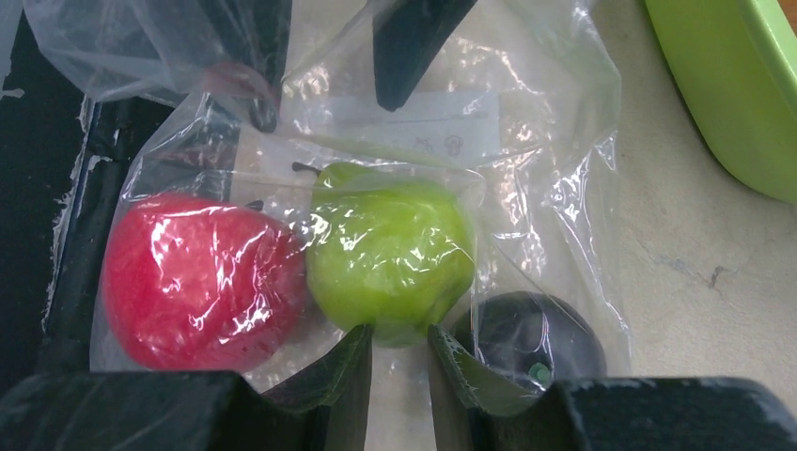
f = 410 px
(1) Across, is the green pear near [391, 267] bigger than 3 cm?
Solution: yes
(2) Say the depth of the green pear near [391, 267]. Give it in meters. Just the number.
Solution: 0.146
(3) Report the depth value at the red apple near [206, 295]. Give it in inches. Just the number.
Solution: 5.5
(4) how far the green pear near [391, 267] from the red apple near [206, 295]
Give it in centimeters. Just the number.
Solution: 6.5
